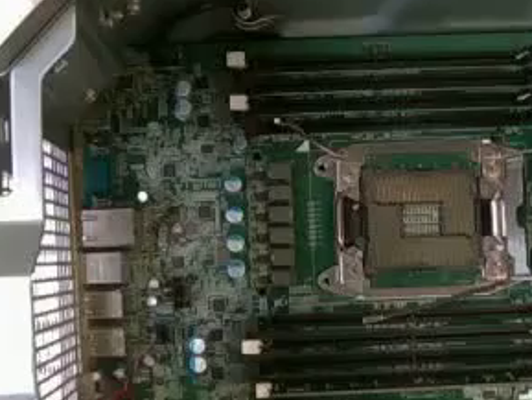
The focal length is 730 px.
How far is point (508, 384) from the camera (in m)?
0.351
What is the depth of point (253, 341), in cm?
33.9
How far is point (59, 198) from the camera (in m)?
0.296
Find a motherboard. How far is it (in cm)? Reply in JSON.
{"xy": [398, 266], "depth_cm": 35.2}
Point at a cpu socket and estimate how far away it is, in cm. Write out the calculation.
Pixel: (426, 223)
Endpoints: (335, 222), (516, 216)
Size in pixels = √((516 − 335)² + (222 − 216)²) = 181 px
Actual size ≈ 8.6 cm
Depth = focal length × actual size ÷ size in pixels = 730 × 8.6 ÷ 181 = 34.7 cm
